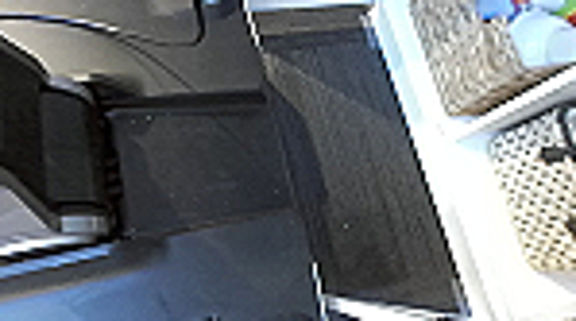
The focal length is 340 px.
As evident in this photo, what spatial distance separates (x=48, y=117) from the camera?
13.22 inches

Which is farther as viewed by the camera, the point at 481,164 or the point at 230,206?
the point at 481,164

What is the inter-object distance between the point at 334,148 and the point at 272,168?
307 mm

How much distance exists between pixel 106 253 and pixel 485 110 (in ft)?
2.561

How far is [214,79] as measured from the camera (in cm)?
50.8

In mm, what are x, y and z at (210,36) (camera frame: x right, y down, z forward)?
(-120, -192, 526)

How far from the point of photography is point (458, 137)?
762 mm

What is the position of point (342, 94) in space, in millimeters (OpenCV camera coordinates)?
(136, -165, 860)

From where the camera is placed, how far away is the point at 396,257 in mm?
771

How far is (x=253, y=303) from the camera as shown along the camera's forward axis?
0.429 metres

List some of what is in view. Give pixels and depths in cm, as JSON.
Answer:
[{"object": "white perforated bin", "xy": [550, 199], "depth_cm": 65.4}]

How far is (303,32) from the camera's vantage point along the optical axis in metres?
0.888

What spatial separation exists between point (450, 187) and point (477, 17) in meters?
0.351

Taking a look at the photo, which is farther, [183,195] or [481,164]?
[481,164]

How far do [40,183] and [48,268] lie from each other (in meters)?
0.128

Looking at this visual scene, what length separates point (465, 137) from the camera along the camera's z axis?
765 millimetres

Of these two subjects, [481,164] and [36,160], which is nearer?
[36,160]

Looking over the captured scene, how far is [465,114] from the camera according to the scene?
0.776 meters
